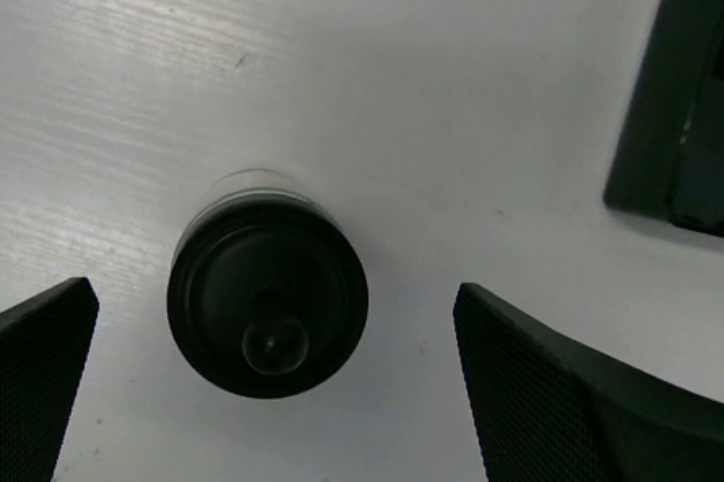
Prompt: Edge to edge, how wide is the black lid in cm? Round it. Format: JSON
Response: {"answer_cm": 6}

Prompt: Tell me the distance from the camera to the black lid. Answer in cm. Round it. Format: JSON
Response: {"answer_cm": 19}

